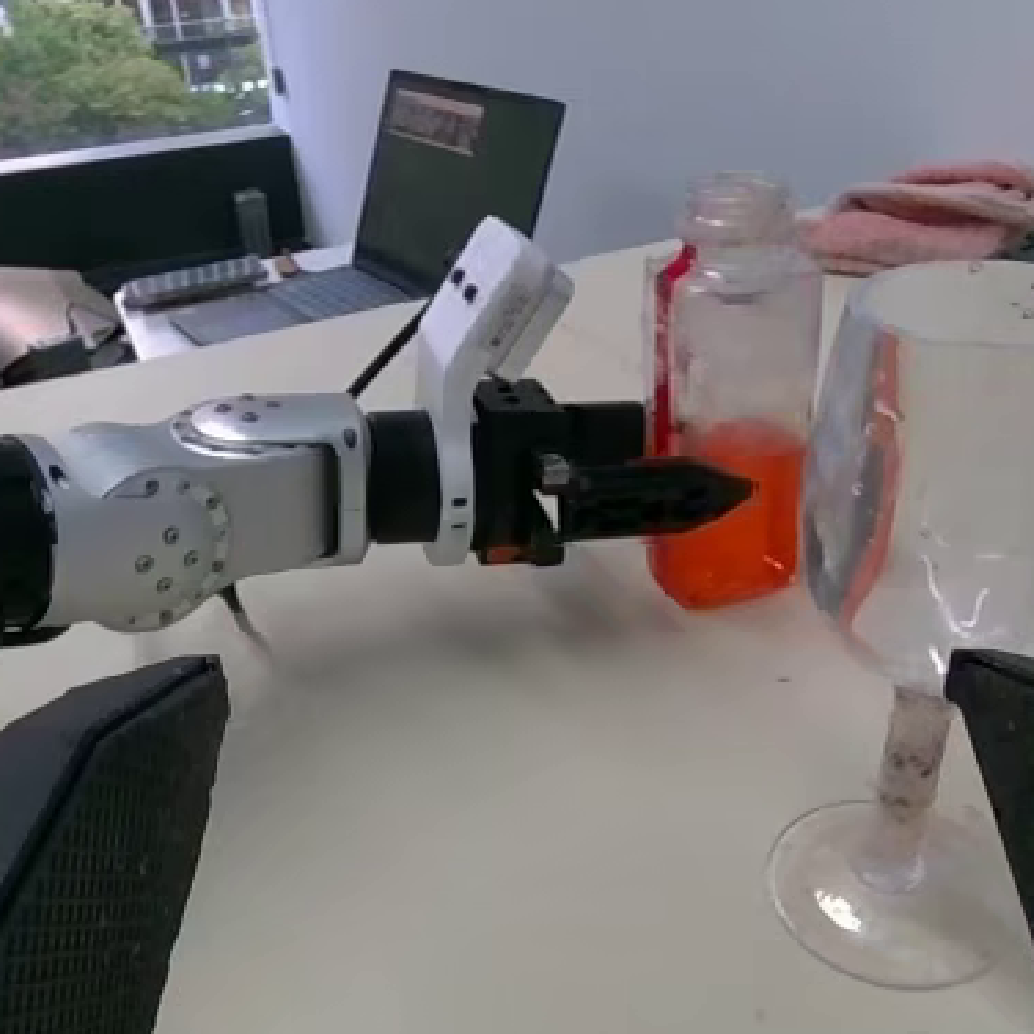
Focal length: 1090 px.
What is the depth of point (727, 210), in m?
0.35
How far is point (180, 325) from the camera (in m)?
1.01
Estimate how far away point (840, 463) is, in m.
0.23
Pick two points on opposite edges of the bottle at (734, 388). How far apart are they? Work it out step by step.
Actual size ≈ 15.8 cm
Opposite edges: (734, 174), (734, 600)
Apparent size = 600 − 174 = 426 px
